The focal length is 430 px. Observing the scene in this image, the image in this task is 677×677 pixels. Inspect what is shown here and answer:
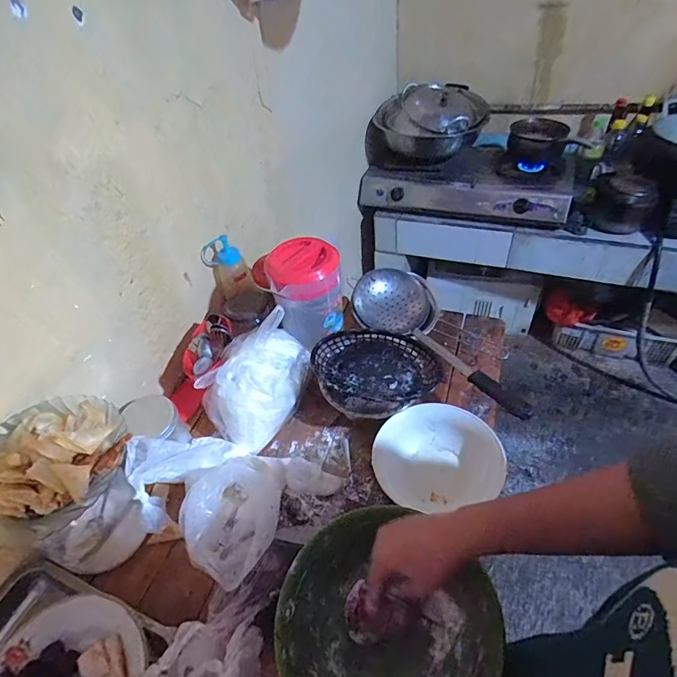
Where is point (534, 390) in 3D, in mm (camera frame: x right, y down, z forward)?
(789, 211, 1726)

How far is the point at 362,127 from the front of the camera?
5.087ft

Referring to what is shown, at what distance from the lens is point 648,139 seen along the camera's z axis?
153.9 centimetres

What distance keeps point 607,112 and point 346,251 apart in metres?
1.104

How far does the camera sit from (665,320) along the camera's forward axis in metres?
1.682

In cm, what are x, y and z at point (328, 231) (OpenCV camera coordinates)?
(-3.8, -42.1, 169.2)

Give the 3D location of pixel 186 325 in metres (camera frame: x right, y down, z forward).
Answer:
(-0.306, -0.026, 0.868)

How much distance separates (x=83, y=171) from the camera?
0.590 m

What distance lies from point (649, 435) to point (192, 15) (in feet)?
6.222

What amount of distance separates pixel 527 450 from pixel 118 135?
1.542 metres

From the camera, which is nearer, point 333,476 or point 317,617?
point 317,617

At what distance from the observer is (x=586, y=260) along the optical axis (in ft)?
4.832

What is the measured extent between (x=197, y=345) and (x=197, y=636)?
1.477ft

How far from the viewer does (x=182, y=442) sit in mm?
730

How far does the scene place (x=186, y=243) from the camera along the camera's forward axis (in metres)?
0.809

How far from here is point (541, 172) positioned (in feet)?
5.132

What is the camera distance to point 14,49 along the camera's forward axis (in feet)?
1.586

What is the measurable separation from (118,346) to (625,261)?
152.7 centimetres

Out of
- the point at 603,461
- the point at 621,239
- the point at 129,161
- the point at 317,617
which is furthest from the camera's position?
the point at 603,461

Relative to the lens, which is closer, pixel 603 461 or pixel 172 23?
pixel 172 23

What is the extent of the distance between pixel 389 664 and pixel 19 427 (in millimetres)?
534

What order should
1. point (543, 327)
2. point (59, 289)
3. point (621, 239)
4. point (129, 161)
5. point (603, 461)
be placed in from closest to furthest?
1. point (59, 289)
2. point (129, 161)
3. point (621, 239)
4. point (603, 461)
5. point (543, 327)

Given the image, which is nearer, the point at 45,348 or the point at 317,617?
the point at 317,617
